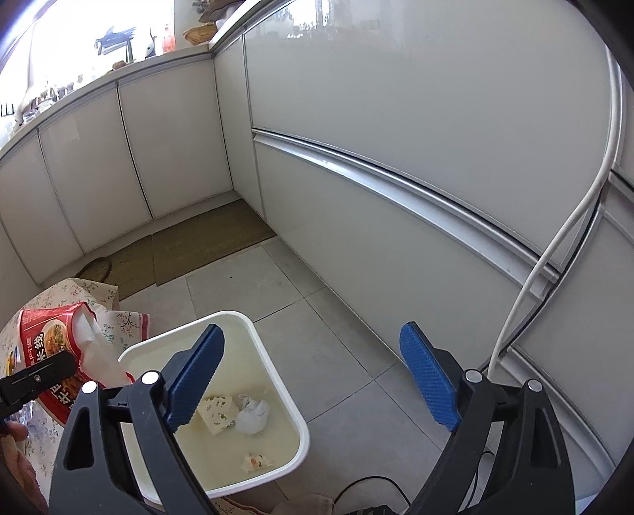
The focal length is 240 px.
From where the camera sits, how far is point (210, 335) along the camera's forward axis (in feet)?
0.315

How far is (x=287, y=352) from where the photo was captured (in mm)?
549

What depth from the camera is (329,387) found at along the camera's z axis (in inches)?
18.83

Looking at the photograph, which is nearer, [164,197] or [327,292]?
[327,292]

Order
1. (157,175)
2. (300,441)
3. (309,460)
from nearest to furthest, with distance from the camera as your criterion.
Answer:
1. (300,441)
2. (309,460)
3. (157,175)

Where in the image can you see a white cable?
[555, 246]

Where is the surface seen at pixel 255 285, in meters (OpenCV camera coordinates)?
(-0.169, 0.069, 0.720)

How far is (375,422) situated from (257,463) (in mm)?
247

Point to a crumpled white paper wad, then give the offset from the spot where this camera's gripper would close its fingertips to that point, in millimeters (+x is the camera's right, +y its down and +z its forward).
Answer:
(252, 414), offset (-110, 241, 244)

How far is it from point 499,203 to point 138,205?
114.7cm

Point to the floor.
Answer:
(301,317)

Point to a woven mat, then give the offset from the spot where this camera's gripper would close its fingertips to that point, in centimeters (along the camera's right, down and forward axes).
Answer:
(206, 242), offset (-41.4, -11.5, 76.6)

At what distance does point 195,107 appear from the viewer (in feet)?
2.468

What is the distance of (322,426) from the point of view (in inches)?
16.17

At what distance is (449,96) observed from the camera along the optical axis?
0.168 meters

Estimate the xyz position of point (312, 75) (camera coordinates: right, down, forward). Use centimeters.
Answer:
(0.1, -30.5, 31.3)

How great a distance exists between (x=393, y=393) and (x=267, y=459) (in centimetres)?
29.5

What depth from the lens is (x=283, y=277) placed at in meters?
0.741

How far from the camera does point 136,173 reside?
757mm

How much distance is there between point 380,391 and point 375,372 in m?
0.050

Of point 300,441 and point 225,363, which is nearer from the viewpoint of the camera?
point 300,441
